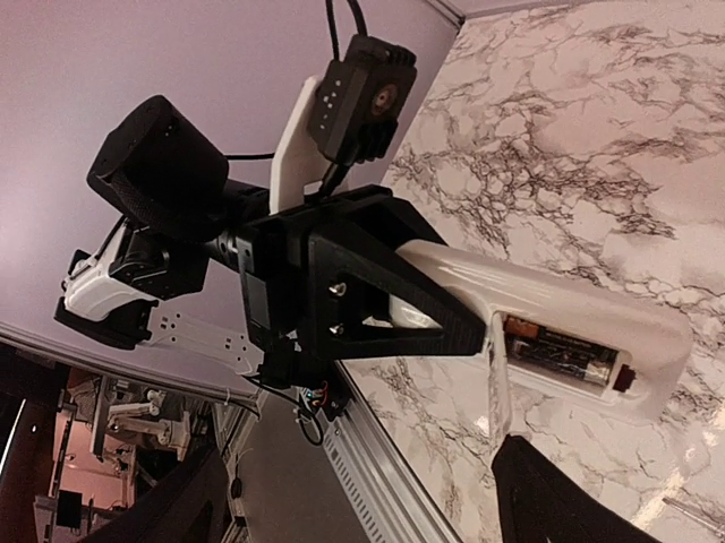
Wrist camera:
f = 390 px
the batteries near (561, 352) distance from lens = 13.0 centimetres
the spot at (52, 233)-to-spot at (249, 449) depth gap = 26.9 centimetres
deeper of the spot at (637, 212) and the spot at (399, 286) = the spot at (637, 212)
camera range gap the spot at (271, 480) over the spot at (385, 277) = 57.5 centimetres
the spot at (323, 131) camera depth = 15.6 centimetres
